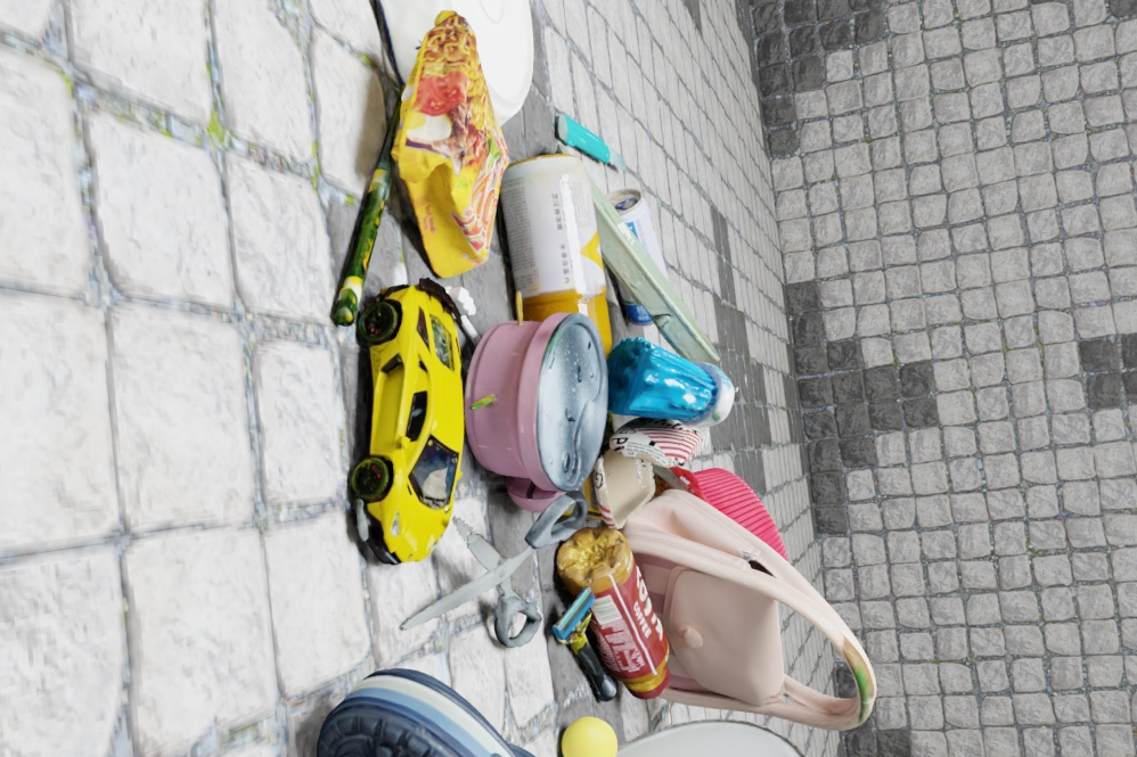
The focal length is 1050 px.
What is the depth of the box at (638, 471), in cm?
83.1
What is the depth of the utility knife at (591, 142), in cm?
103.7
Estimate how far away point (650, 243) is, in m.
1.03
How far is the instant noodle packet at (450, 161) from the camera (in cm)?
62.5
